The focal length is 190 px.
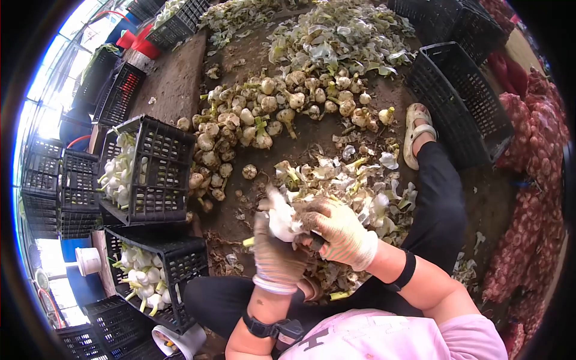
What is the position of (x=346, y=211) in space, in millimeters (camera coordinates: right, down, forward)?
(76, 34, 261)

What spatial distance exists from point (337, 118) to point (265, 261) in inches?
21.35

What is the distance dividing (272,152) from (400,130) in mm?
486

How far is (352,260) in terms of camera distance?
0.244m

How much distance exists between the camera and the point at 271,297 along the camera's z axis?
9.54 inches

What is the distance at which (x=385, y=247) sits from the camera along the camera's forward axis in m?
0.254

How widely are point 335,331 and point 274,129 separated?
61.1 centimetres

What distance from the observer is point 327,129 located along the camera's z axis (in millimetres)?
621

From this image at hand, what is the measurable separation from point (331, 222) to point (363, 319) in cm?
18.6

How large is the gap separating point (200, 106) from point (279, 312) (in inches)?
33.11

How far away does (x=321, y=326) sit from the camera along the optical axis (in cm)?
26.9

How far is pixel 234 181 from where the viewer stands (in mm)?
677

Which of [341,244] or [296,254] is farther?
[296,254]

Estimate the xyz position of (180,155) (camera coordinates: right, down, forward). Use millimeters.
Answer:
(-372, -106, 515)

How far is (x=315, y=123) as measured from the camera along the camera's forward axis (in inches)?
24.92

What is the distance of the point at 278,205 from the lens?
24.7 cm

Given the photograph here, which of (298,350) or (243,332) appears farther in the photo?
(243,332)

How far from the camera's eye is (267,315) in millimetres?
237

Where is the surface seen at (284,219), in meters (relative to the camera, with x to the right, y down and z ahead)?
(-0.014, 0.045, 0.254)

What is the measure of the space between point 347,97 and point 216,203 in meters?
0.636
